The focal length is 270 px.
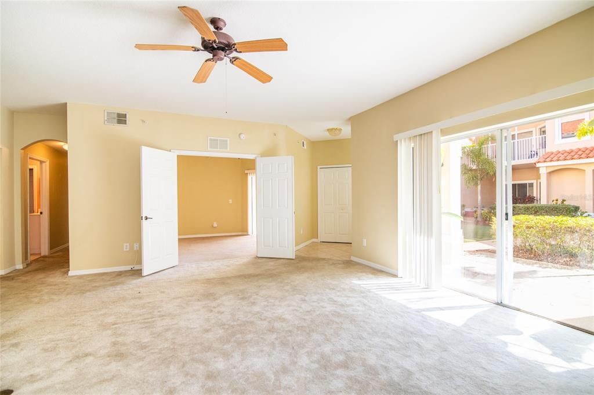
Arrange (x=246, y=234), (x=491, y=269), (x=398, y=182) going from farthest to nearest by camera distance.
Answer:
(x=246, y=234) > (x=398, y=182) > (x=491, y=269)

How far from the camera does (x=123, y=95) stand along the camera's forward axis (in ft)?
13.9

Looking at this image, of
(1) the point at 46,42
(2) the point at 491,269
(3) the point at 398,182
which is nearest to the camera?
(1) the point at 46,42

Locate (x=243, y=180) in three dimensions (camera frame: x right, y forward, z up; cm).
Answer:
(-185, 934, 60)

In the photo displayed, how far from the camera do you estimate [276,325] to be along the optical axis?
2.74 meters

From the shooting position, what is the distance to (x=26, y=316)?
3006 millimetres

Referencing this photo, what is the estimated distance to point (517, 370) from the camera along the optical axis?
6.59ft

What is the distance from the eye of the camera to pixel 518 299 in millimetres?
3049

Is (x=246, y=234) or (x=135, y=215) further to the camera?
(x=246, y=234)

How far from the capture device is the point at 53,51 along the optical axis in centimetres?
290

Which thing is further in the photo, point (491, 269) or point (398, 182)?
point (398, 182)

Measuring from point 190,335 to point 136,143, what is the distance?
385cm

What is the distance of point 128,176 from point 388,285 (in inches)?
190

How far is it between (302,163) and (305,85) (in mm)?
3355

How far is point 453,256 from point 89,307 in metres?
4.77

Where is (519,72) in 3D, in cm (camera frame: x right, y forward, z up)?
(230, 277, 130)

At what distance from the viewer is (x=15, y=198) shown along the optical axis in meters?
4.98

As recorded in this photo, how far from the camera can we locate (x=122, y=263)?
192 inches

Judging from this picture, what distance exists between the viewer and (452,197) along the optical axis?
378 cm

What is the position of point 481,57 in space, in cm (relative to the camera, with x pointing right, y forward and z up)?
(211, 307, 161)

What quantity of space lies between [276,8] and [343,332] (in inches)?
117

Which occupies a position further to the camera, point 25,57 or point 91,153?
point 91,153

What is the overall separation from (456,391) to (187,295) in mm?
3122
